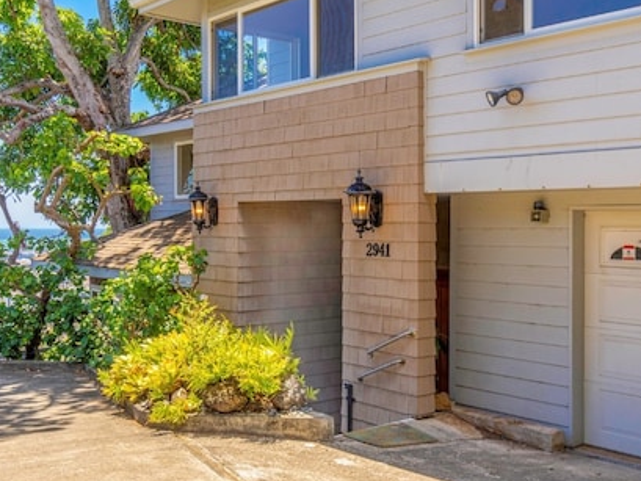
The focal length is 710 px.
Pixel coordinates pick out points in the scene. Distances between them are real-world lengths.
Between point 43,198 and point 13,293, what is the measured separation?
5.75ft

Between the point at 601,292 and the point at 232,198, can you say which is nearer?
the point at 601,292

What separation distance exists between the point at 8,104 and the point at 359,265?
11183 millimetres

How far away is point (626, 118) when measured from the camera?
5.94m

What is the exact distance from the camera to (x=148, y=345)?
751cm

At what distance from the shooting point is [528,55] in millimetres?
6503

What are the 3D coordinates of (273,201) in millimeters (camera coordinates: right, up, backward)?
(-615, 508, -9181)

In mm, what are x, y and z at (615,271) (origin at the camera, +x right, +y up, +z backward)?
(2852, -307, -7147)

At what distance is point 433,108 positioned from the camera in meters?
7.24

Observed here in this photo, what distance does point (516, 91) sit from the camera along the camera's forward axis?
6.52m

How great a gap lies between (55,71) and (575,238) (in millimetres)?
14598

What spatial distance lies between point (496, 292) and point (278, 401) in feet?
9.25

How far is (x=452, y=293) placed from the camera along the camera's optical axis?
27.2ft

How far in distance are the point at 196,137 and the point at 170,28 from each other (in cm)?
993

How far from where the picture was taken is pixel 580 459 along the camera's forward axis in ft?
22.2

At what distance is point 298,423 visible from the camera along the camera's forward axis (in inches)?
248

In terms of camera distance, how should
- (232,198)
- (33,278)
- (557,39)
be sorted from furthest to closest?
(33,278), (232,198), (557,39)

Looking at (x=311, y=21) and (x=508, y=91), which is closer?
(x=508, y=91)

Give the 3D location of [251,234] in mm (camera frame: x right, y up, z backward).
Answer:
(-939, 84, -9558)

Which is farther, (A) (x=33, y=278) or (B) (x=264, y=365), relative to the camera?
(A) (x=33, y=278)

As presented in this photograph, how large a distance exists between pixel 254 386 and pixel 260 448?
0.65m

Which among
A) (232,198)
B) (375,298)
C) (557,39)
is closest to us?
(557,39)

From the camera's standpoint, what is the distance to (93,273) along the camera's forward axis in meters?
12.1
